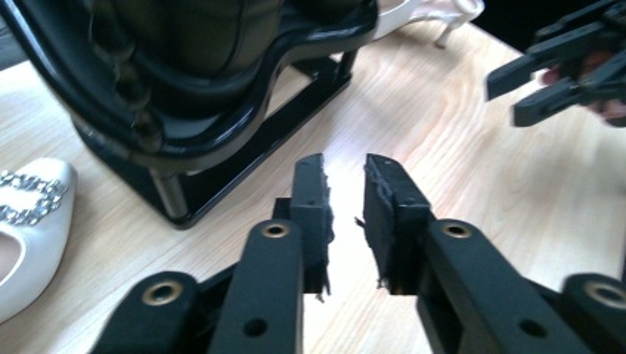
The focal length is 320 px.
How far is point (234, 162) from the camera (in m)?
0.296
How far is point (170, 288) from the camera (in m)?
0.060
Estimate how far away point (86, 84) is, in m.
0.167
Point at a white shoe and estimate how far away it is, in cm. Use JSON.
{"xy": [36, 201], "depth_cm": 21.7}
